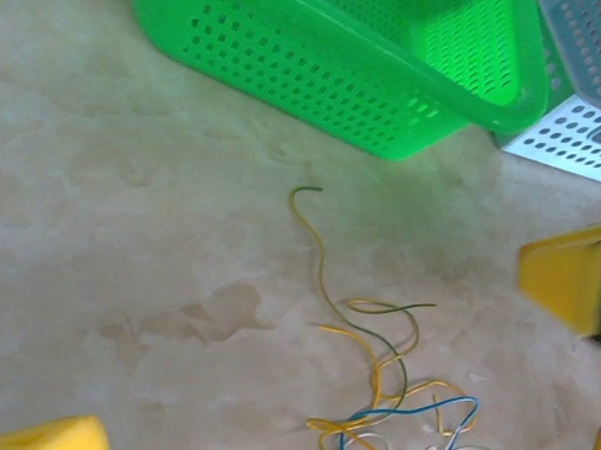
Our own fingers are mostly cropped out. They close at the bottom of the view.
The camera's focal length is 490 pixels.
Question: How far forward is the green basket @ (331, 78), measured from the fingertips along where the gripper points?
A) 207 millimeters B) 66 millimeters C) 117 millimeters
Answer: A

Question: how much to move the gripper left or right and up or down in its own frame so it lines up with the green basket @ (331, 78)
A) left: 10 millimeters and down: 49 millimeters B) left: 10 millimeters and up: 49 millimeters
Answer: B

